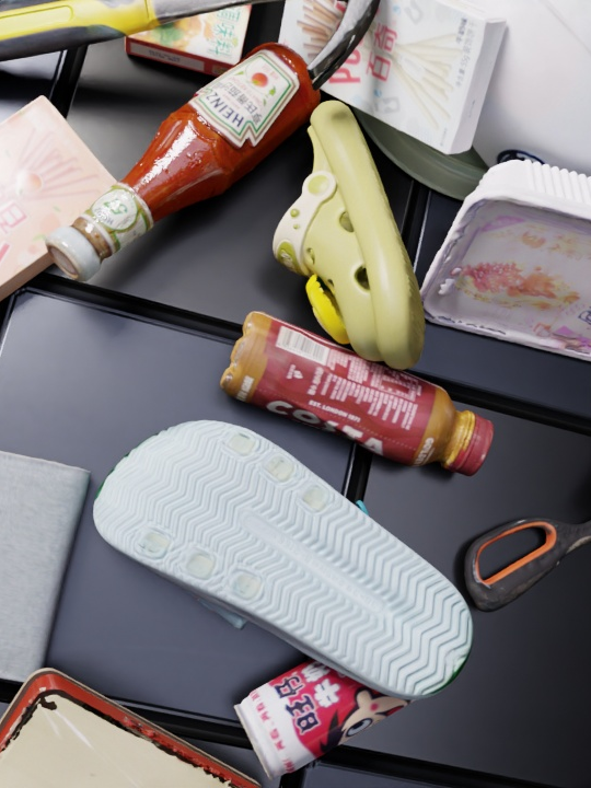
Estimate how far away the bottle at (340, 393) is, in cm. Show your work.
Edge pixels: (233, 348), (488, 453)
True size ~ 17.8 cm
Apparent size = sqrt((488 - 233)**2 + (453 - 348)**2) = 276 px
Focal length ~ 1000 px
Distance = focal length * true size / apparent size = 1000 * 17.8 / 276 = 64.5 cm
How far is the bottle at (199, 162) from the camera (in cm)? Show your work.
Edge pixels: (61, 270), (305, 62)
True size ~ 20.2 cm
Apparent size = sqrt((305 - 61)**2 + (270 - 62)**2) = 321 px
Distance = focal length * true size / apparent size = 1000 * 20.2 / 321 = 62.9 cm
